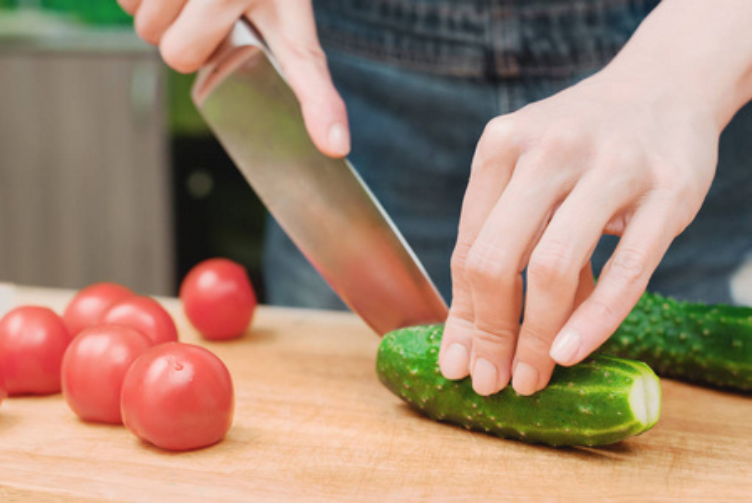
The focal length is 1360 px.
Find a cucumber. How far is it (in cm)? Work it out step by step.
Position in the image: (515, 416)
Opposite edges: (377, 373), (659, 413)
Apparent size = √((659 - 377)² + (413 - 373)²) = 285 px
Real size ≈ 12.3 cm
Depth = focal length · real size / apparent size = 1360 · 12.3 / 285 = 58.7 cm
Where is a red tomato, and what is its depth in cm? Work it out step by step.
Position in the image: (178, 398)
Opposite edges: (123, 388), (233, 406)
Apparent size = √((233 - 123)² + (406 - 388)²) = 111 px
Real size ≈ 4.8 cm
Depth = focal length · real size / apparent size = 1360 · 4.8 / 111 = 58.8 cm
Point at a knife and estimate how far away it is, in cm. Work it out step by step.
Position in the image: (312, 188)
Opposite edges: (211, 57), (412, 322)
Apparent size = √((412 - 211)² + (322 - 57)²) = 333 px
Real size ≈ 17.1 cm
Depth = focal length · real size / apparent size = 1360 · 17.1 / 333 = 69.8 cm
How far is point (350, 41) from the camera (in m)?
0.845
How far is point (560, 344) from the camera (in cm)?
55.3
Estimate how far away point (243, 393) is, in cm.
67.0
